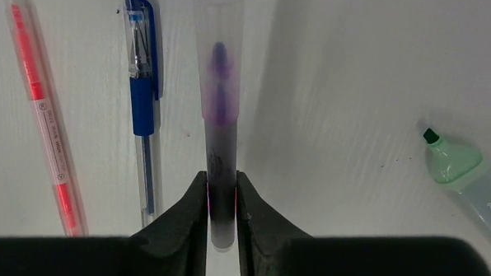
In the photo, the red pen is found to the left of the gripper.
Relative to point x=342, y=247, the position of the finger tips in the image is higher.
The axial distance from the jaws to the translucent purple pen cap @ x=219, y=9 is 54 millimeters.
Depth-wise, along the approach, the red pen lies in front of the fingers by 64 millimeters.
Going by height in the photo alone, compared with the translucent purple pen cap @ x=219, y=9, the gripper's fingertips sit lower.
